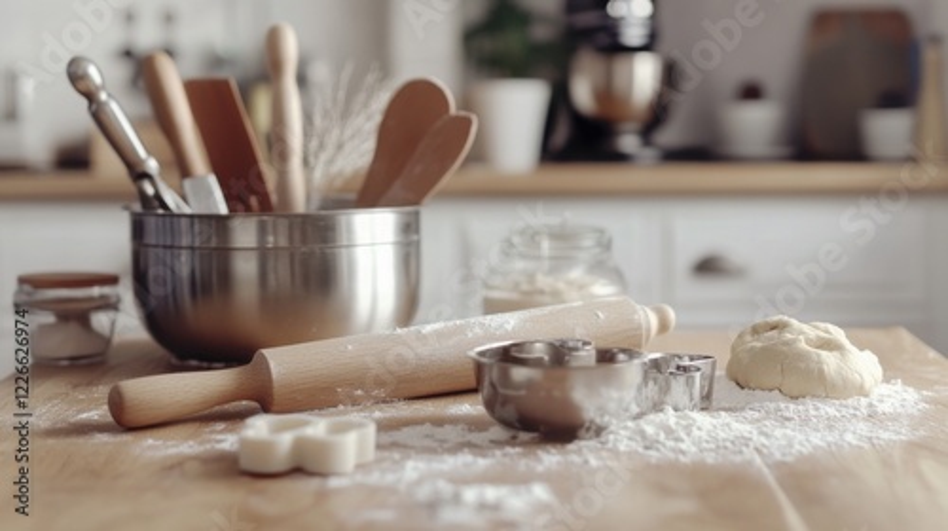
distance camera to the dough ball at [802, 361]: 138cm
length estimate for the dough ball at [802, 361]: 11cm
